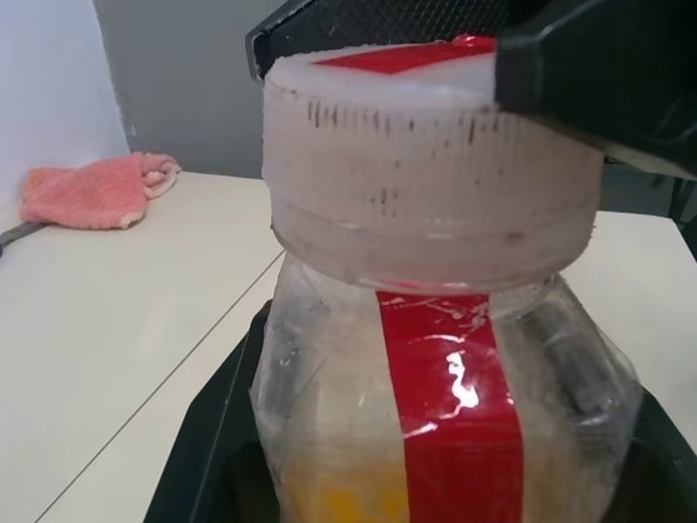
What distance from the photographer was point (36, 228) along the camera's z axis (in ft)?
1.866

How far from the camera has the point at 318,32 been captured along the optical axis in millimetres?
75

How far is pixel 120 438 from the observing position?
0.295m

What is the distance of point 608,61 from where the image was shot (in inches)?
2.10

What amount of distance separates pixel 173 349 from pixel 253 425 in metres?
0.332

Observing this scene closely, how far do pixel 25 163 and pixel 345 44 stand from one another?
72.6 cm

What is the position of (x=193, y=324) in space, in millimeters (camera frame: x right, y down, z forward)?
(-123, 51, 395)

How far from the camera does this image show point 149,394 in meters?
0.327

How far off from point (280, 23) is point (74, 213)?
1.915ft

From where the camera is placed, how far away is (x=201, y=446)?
0.061 m

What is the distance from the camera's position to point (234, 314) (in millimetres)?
404

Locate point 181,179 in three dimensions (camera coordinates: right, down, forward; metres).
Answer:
(-0.234, -0.114, 0.694)

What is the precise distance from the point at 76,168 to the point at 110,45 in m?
0.207

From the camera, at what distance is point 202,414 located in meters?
0.065

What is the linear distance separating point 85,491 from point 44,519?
2.1 centimetres

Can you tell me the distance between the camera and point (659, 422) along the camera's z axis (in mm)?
63

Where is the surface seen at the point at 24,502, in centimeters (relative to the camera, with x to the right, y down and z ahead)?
(-17.0, 12.7, 25.9)
